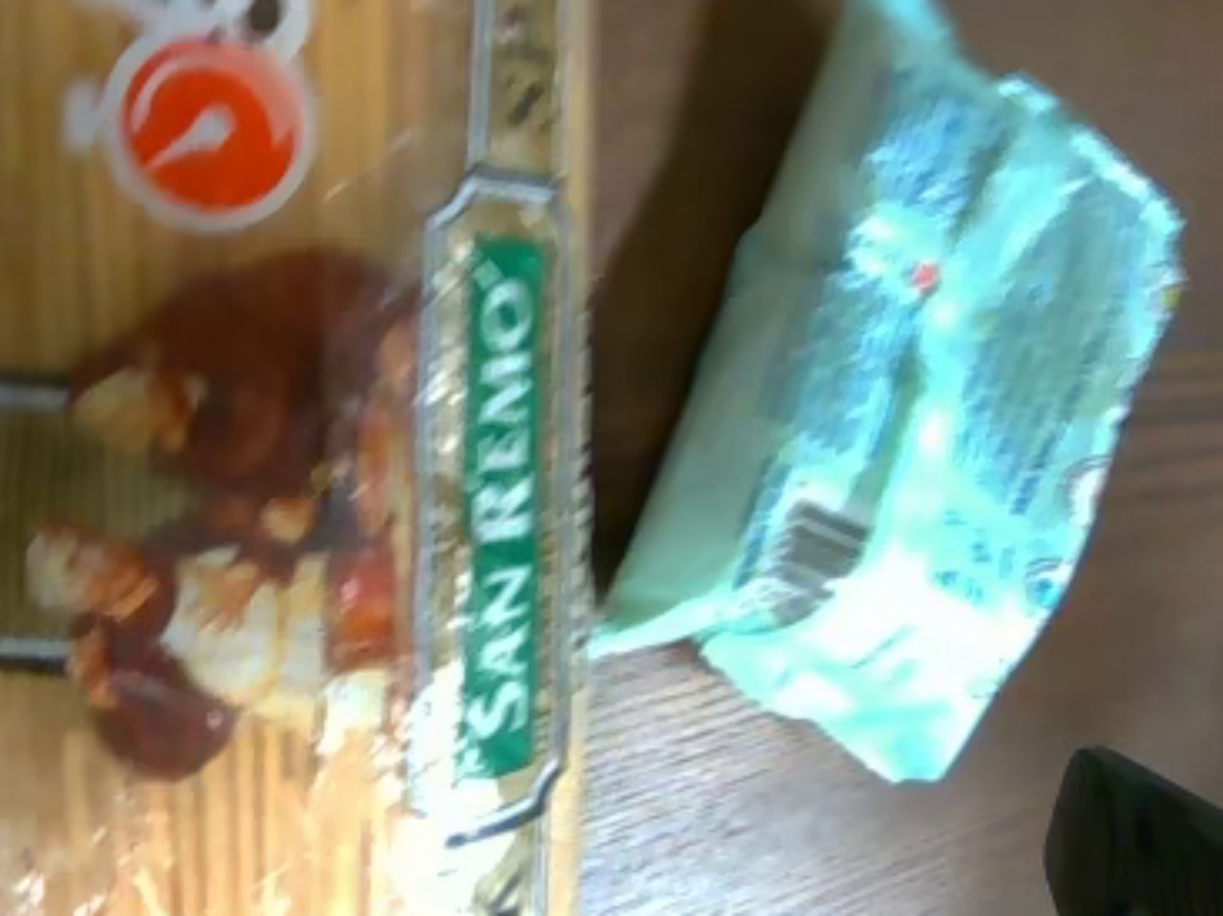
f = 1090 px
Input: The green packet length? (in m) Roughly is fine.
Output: Best guess, 0.11 m.
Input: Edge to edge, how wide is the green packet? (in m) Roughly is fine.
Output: 0.08 m wide.
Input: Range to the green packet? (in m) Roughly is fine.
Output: About 0.18 m.
